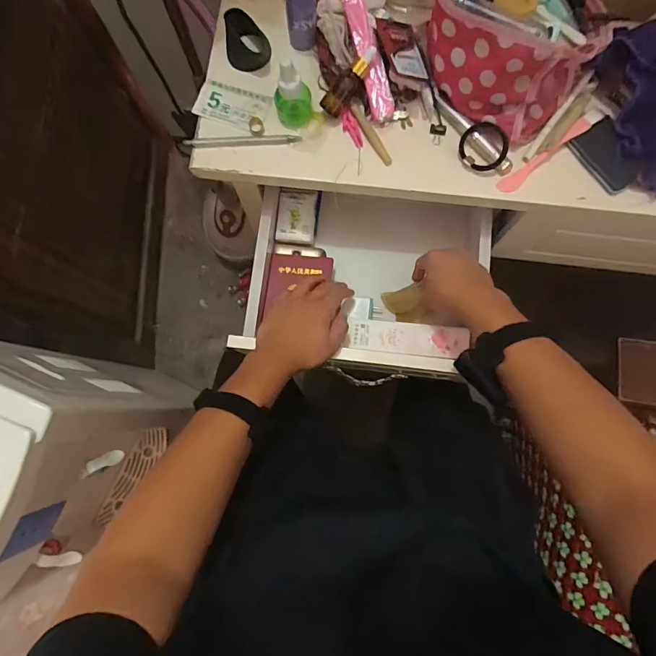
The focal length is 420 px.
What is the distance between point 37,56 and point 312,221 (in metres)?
0.583

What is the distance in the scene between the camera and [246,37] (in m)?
0.515

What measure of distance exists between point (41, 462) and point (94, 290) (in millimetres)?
635

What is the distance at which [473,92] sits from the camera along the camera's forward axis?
0.472 meters

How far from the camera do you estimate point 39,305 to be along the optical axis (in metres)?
0.825

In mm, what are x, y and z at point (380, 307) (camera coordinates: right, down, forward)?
(77, -30, 622)

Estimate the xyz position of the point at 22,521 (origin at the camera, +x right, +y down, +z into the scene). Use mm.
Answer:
(-318, 202, 442)

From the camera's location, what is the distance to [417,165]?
1.675 ft

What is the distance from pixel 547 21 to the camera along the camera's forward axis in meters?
0.434

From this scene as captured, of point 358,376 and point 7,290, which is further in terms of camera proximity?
point 7,290

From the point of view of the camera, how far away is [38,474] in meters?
0.437

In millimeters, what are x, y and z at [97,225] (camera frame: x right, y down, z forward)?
(-521, -233, 958)

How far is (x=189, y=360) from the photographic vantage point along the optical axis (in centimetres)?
121.2

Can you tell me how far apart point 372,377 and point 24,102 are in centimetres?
73.8

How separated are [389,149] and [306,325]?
0.770ft

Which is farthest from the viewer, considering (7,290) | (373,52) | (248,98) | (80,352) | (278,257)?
(80,352)

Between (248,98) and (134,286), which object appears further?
(134,286)

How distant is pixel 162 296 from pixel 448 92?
1.005 meters

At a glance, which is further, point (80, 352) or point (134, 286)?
point (134, 286)

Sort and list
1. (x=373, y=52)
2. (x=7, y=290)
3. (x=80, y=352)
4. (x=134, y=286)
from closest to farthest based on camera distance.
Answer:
(x=373, y=52) → (x=7, y=290) → (x=80, y=352) → (x=134, y=286)

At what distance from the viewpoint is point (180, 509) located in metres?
0.333

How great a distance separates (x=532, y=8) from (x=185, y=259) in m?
1.008

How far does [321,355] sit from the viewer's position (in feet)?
1.604
